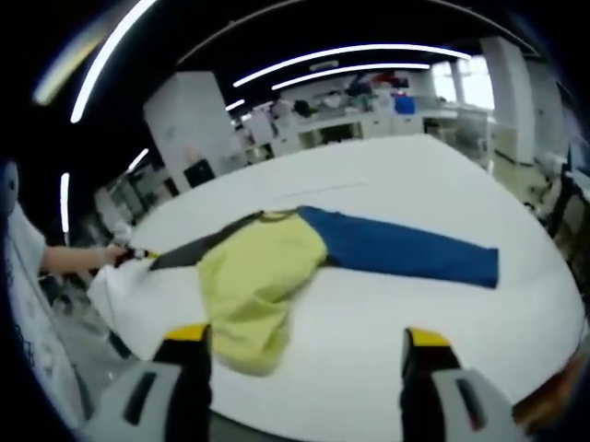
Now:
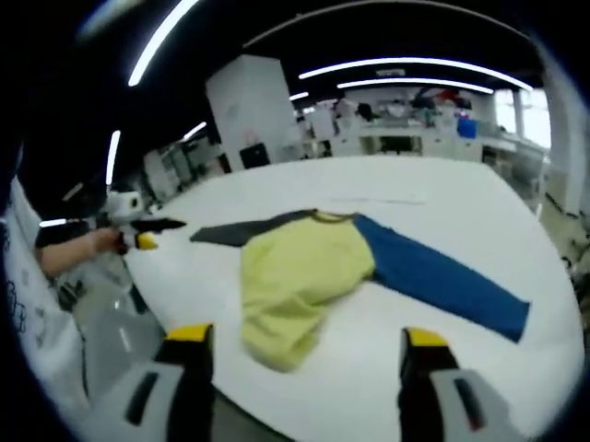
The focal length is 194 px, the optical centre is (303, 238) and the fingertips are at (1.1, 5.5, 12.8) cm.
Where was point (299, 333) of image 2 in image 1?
[267, 333]
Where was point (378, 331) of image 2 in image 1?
[347, 312]
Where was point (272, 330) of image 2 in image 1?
[240, 336]
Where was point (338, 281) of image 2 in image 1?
[295, 273]
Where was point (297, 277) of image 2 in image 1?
[254, 279]
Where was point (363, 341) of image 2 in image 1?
[333, 325]
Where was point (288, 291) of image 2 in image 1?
[248, 294]
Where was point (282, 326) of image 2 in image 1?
[249, 329]
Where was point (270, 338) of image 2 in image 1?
[240, 344]
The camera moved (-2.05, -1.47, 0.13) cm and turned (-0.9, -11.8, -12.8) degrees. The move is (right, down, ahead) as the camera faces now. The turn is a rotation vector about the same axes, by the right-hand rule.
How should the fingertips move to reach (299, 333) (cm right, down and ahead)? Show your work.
Same point in image 1: (267, 333)
Lens distortion: too large to triangulate
Estimated depth: about 23.2 cm
Right of the camera: about -0.6 cm
Down from the camera: about 12.5 cm
From the fingertips = (right, down, depth) - fingertips = (-0.6, 12.5, 23.2) - (1.1, 5.5, 12.8) = (-1.7, 7.0, 10.4) cm
If I closed now, would that point be between the fingertips? no
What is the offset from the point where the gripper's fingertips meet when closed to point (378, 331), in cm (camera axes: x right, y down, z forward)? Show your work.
Same point in image 1: (347, 312)
Lens distortion: too large to triangulate
Estimated depth: about 22.8 cm
Right of the camera: about 10.1 cm
Down from the camera: about 12.6 cm
From the fingertips = (right, down, depth) - fingertips = (10.1, 12.6, 22.8) - (1.1, 5.5, 12.8) = (9.0, 7.1, 10.0) cm
If I closed now, would that point be between the fingertips? no
